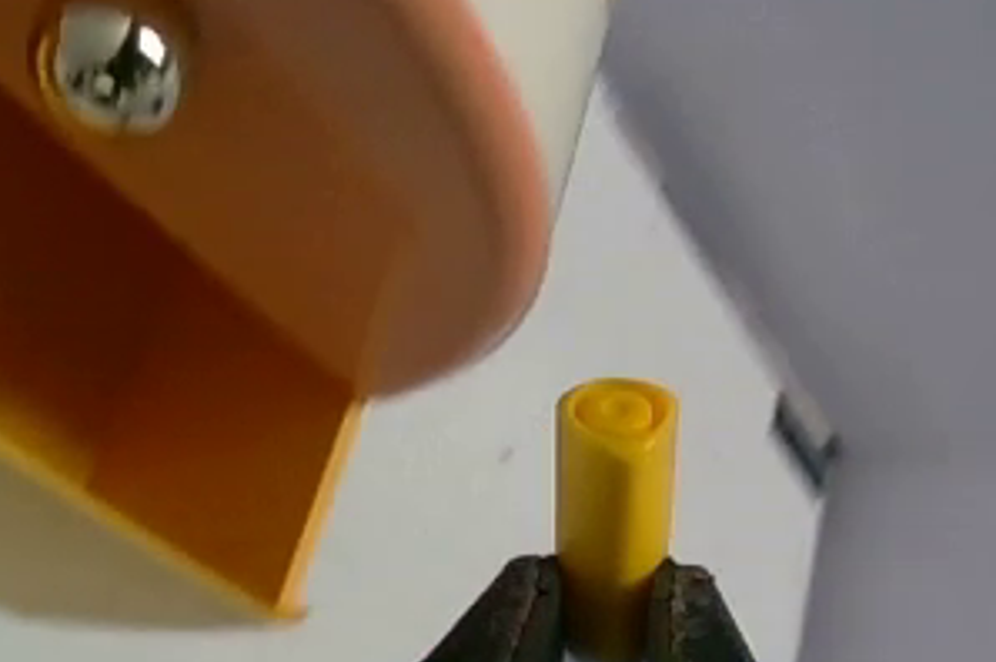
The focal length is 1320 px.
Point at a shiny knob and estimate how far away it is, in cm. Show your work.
Location: (105, 61)
Edges: (38, 68), (182, 68)
Size in the image = 182 - 38 = 144 px
Actual size ~ 1.9 cm
Distance from the camera = focal length * actual size / size in the image = 1320 * 1.9 / 144 = 17.4 cm
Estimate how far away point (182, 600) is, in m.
0.26
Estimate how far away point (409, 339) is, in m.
0.26
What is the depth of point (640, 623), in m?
0.15
